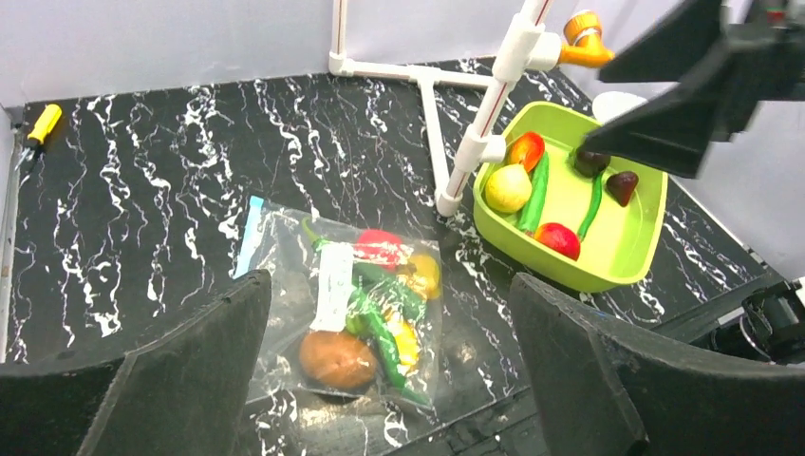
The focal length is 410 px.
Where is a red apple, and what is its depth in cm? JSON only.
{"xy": [554, 237], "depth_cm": 59.5}
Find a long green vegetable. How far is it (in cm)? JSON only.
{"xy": [532, 211], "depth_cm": 67.2}
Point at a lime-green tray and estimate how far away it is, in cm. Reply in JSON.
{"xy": [619, 246], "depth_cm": 68.9}
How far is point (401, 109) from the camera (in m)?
0.83
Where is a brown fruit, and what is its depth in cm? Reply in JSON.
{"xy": [336, 358], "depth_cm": 45.1}
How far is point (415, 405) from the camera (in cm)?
49.1
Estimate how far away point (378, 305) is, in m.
0.49
